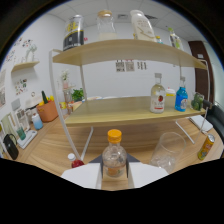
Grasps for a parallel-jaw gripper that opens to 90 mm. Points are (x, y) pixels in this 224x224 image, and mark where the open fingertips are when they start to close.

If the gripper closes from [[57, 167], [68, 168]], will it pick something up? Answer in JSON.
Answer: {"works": false, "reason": "misses"}

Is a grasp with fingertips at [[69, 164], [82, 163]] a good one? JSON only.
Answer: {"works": true}

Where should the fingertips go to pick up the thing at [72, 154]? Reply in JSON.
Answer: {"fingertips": [[69, 166], [81, 159]]}

